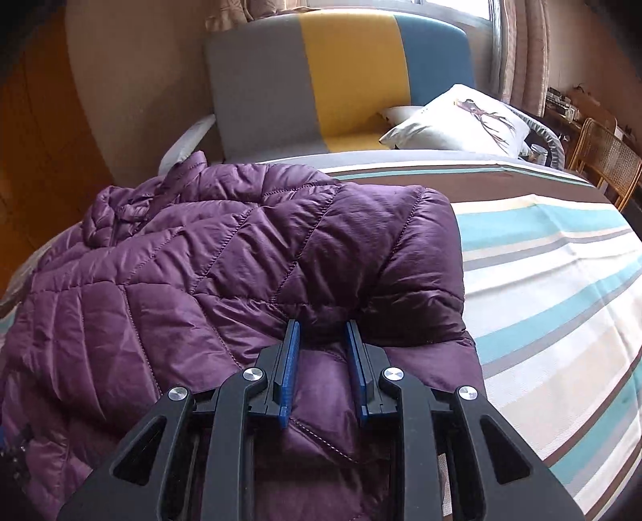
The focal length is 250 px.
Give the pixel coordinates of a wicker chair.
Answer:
(610, 160)

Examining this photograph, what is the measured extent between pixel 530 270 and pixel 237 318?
211 millimetres

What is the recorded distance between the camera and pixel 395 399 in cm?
7.0

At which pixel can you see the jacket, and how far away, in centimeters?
(180, 273), 13.3 centimeters

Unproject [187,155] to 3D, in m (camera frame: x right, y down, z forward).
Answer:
(-0.332, -0.279, 0.508)

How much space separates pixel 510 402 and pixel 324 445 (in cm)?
10.6

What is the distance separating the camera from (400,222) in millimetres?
133

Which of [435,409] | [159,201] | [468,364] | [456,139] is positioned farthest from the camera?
[456,139]

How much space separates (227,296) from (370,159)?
0.221 metres

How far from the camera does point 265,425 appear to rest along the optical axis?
65 mm

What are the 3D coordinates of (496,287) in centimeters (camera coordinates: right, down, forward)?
(12.2, 1.4, 14.0)

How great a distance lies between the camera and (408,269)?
0.391 ft

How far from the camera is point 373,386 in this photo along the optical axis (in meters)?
0.075

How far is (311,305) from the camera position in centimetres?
12.7

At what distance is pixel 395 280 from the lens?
0.120 meters

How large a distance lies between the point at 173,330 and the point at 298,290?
7.0 cm

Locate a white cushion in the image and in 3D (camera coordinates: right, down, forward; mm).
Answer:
[461, 120], at (360, -377, 473)

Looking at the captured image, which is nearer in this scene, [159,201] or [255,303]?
[255,303]

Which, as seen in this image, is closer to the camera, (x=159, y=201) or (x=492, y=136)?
(x=159, y=201)

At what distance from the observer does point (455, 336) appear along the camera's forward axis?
10.5cm
